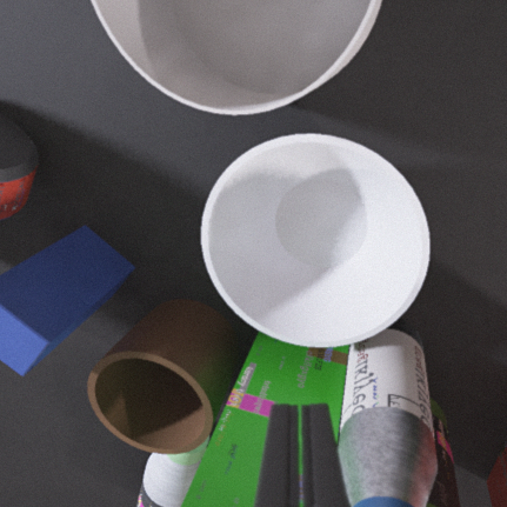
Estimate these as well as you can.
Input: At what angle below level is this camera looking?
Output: about 62°
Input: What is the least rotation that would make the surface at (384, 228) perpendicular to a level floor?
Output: about 38°
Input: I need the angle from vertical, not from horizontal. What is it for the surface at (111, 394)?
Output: about 1°
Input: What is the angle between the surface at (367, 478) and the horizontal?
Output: about 70°
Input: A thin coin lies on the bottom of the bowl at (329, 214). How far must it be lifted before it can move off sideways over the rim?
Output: about 0.039 metres
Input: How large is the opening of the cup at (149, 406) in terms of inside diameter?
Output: about 0.068 metres
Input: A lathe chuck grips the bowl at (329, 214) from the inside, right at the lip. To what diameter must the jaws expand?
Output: about 0.107 metres
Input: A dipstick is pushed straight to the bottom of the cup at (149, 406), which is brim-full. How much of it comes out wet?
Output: about 0.061 metres
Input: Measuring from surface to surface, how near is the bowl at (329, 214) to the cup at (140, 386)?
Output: about 0.036 metres
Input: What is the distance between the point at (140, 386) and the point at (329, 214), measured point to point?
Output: about 0.173 metres
